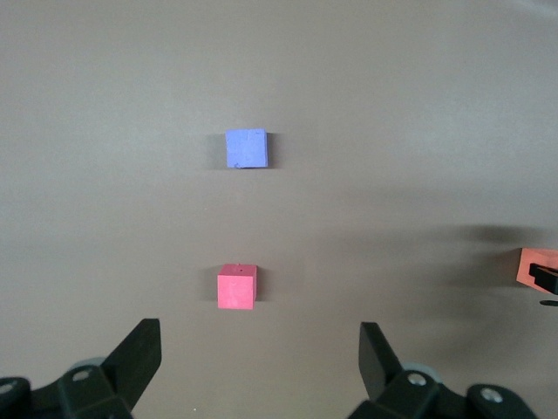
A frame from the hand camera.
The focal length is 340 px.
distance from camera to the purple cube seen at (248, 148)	530 mm
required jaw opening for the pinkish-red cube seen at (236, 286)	66 mm
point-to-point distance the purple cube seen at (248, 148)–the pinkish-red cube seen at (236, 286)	228 mm
